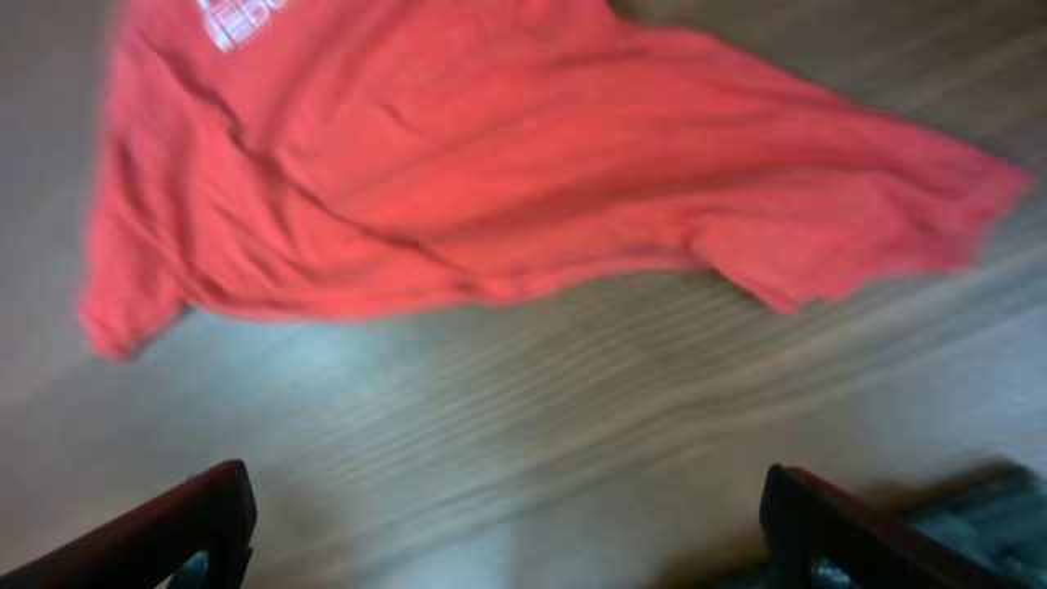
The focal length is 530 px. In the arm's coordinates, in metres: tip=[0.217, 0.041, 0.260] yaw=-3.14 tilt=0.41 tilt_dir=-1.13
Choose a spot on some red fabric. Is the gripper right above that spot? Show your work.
Red fabric: at (401, 156)
Spot straight below the gripper: (592, 321)
Offset right in the image ≈ -0.141 m
Offset up in the image ≈ 0.117 m
Image right, in the arm's axes = (cos(yaw), sin(yaw)) = (cos(-3.14), sin(-3.14)) = (-1.000, -0.002)
Image up, in the arm's axes = (-sin(yaw), cos(yaw)) = (0.002, -1.000)
Move = offset right × image right + offset up × image up = -0.141 × (-1.000, -0.002) + 0.117 × (0.002, -1.000) = (0.141, -0.117) m
New position = tip + move = (0.217, 0.041) + (0.141, -0.117) = (0.358, -0.076) m
Length of the move = √(0.141² + (-0.117)²) = 0.183 m
Lined up (within 0.02 m)? 0.183 ≥ 0.02, so no
